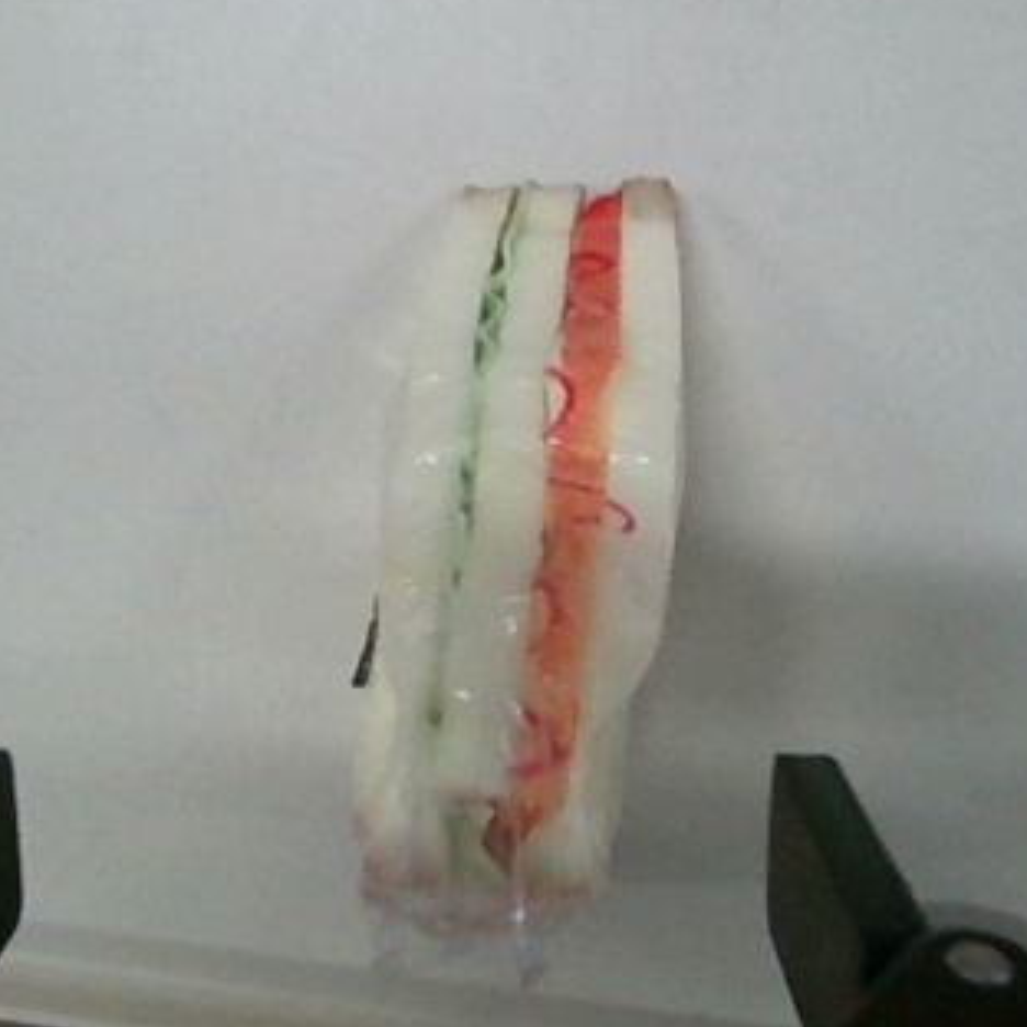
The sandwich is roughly 2.0 in across.
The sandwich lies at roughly 8.4 in from the camera.
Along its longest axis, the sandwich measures 5.5 in.
